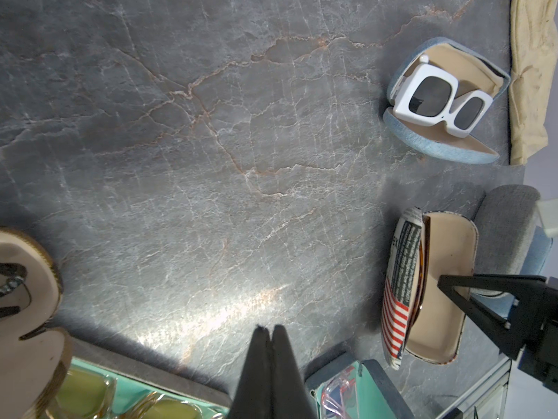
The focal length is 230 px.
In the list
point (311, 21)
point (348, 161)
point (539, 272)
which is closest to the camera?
point (311, 21)

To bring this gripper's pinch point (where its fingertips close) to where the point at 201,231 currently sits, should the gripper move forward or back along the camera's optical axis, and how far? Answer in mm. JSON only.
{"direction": "forward", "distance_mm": 76}

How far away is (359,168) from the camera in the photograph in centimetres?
24.4

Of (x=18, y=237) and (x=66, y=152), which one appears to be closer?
(x=18, y=237)

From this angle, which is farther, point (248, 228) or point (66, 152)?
point (248, 228)

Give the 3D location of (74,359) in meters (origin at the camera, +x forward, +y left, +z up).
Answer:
(0.128, 0.119, -0.081)

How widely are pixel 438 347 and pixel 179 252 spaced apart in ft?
0.993

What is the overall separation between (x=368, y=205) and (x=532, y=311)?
0.139 meters

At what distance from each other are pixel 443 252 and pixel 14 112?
364 millimetres

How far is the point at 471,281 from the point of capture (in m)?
0.234

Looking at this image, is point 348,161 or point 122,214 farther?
point 348,161

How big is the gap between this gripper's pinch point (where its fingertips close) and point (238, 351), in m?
0.129

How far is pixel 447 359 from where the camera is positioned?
0.928 feet

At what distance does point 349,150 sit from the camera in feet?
0.766

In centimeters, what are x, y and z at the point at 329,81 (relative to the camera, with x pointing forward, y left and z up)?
(21.1, -4.4, 10.6)

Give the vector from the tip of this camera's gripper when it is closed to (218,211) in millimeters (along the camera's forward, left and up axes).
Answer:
(81, 40, 48)

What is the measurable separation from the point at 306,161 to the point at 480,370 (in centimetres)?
55.6

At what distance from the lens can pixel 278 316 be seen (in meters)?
0.218

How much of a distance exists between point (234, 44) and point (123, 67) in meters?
0.075

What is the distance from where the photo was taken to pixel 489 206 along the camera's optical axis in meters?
0.368

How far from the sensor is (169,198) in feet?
0.517

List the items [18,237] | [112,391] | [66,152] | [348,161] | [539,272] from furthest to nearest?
1. [539,272]
2. [348,161]
3. [112,391]
4. [66,152]
5. [18,237]

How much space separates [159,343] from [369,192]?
23.1 centimetres

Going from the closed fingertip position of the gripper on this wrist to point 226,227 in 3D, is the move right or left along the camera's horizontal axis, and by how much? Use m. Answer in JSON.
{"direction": "left", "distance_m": 0.034}

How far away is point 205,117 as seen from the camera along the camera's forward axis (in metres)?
0.162

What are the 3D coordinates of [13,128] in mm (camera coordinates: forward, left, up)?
(114, 141, 40)

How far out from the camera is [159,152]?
0.150 meters
